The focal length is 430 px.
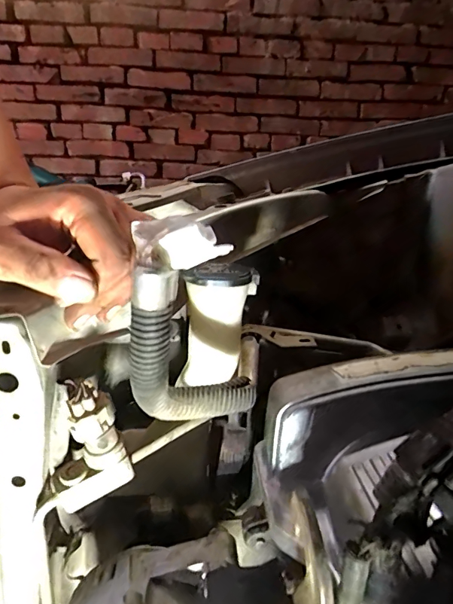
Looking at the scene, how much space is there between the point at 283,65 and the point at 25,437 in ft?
5.205

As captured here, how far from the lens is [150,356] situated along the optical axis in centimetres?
23.1

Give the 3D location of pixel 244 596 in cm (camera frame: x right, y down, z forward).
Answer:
(1.1, 17.6, 26.0)

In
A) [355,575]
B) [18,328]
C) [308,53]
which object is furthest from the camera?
[308,53]

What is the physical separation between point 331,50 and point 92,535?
1.652 m

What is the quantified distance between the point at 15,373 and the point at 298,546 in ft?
0.621

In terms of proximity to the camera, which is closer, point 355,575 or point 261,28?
point 355,575

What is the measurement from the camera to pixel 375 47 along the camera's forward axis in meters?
1.476

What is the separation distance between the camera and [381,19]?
1572mm

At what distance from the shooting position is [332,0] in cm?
147.7

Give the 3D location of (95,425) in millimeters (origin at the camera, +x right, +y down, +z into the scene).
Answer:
(-82, 77, 272)

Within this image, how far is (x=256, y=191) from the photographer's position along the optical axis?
51.4 cm

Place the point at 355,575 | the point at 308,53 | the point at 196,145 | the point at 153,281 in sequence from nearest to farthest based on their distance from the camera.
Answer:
1. the point at 355,575
2. the point at 153,281
3. the point at 308,53
4. the point at 196,145

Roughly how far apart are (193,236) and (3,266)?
11.6 cm

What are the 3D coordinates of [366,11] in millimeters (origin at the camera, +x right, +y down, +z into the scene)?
(470, -977, 1461)

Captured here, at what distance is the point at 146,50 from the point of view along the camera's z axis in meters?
1.543

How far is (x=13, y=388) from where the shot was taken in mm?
269

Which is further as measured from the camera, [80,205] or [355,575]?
[80,205]

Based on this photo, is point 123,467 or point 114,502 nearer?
point 123,467

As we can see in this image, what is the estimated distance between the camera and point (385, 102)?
1.626 m

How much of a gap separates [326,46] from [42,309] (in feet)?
5.214

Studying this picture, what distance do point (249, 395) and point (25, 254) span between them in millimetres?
170

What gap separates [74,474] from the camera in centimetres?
28.9
